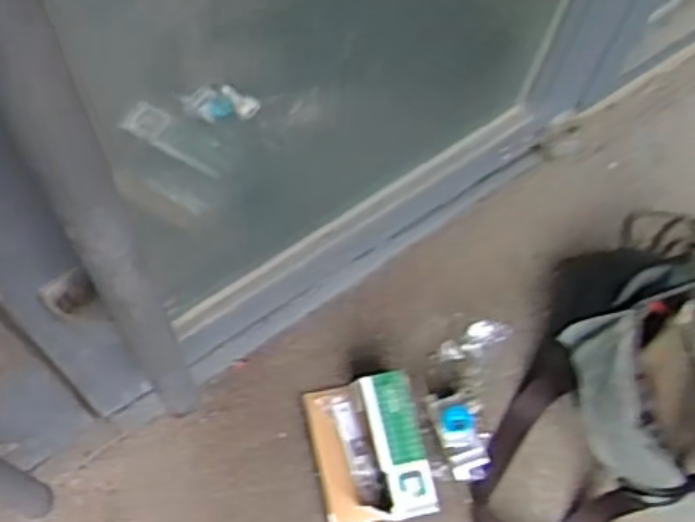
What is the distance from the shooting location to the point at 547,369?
99.3 centimetres

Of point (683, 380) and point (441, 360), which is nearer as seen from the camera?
point (683, 380)

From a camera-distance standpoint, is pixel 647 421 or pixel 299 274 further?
pixel 299 274

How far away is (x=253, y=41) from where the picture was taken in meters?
1.250

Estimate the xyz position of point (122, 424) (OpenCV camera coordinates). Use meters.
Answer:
(-0.248, 0.180, 0.977)

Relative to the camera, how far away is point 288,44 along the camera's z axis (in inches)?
48.32

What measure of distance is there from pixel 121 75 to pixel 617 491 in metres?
0.855

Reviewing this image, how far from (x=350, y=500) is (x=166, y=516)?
198mm

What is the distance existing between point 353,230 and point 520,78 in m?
0.222

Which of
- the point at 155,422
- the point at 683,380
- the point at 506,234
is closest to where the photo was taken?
the point at 683,380

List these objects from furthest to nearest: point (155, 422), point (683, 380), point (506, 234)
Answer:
point (506, 234) > point (155, 422) > point (683, 380)

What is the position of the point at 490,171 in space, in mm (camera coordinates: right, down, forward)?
(152, -95, 1043)

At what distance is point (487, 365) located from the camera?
100.0 centimetres

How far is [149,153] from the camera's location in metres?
1.078

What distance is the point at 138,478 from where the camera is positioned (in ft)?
3.151

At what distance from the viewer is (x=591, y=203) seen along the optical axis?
103.8cm

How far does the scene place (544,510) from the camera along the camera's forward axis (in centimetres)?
98.6

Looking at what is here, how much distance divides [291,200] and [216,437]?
0.272m

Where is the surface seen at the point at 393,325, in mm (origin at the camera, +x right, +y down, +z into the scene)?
(48, 74, 1027)

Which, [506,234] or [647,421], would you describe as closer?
[647,421]

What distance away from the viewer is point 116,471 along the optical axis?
96.4 cm

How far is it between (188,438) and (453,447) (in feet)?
0.927

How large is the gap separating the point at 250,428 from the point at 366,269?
22.3cm
